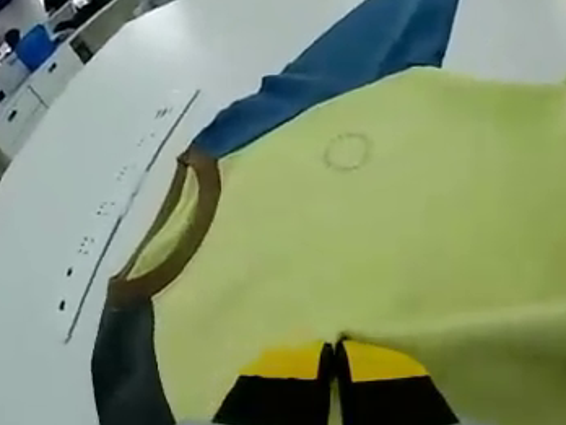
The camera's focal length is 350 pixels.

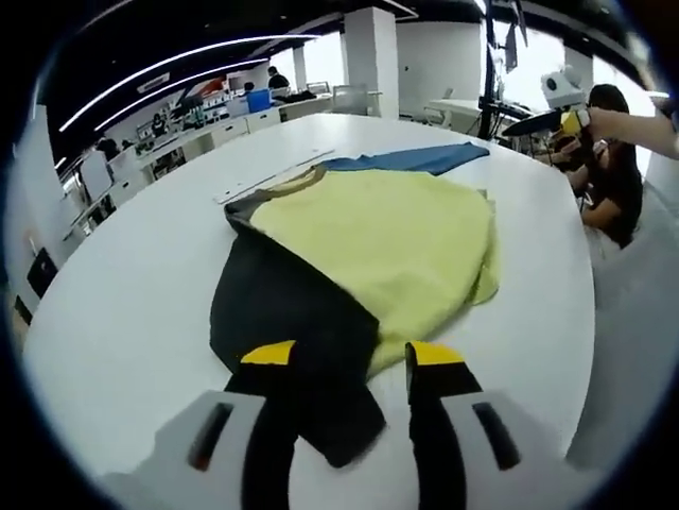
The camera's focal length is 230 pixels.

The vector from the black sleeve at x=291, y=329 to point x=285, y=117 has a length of two hundred eighty-one centimetres.
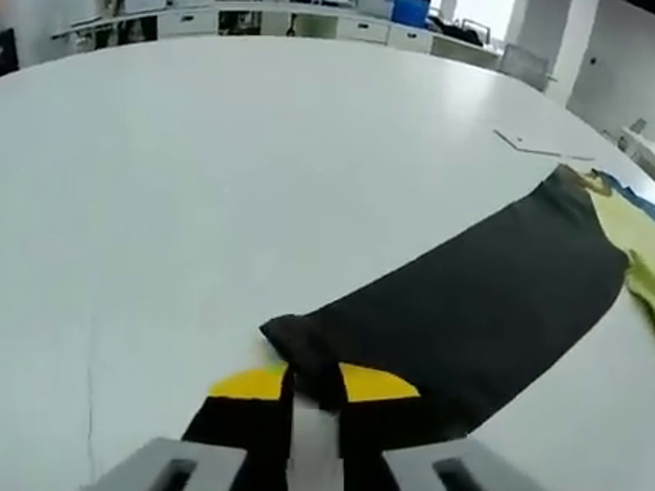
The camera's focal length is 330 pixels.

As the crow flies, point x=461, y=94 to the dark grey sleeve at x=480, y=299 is fifty-one centimetres.
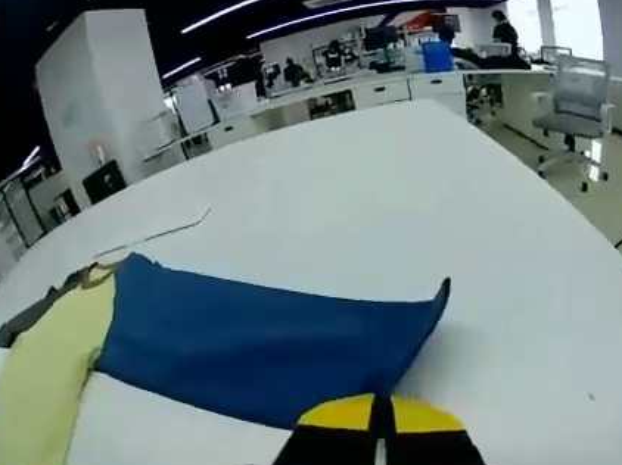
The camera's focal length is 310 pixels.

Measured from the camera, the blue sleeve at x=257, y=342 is twenty-one centimetres away.
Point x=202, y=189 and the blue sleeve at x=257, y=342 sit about fifty centimetres from each other.
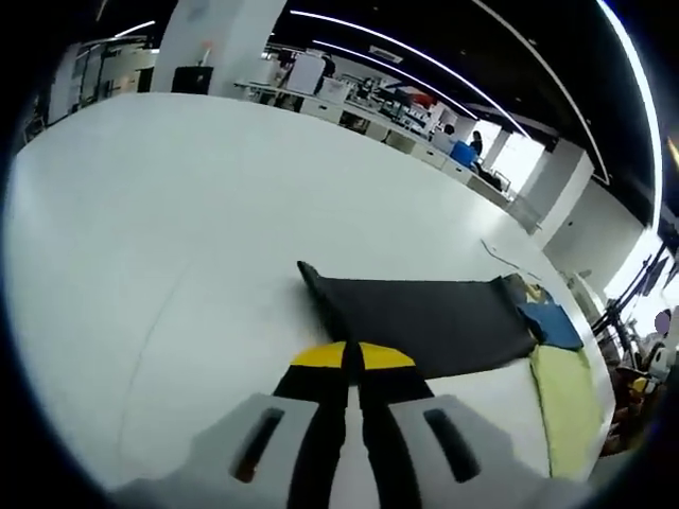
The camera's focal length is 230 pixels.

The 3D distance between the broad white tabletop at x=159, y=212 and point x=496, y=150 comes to seven hundred eighteen centimetres.
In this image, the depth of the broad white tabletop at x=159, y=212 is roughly sixteen centimetres.
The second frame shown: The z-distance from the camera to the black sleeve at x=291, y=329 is fifteen centimetres.
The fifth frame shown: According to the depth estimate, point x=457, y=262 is thirty-one centimetres from the camera.
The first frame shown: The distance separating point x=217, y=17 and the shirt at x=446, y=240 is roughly fifty-two centimetres.
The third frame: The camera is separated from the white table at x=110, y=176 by twenty-one centimetres.
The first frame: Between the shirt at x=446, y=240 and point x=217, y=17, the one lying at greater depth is point x=217, y=17.
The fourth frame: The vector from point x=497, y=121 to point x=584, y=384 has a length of three hundred eighty-six centimetres.
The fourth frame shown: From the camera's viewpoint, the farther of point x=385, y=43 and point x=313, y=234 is point x=385, y=43.
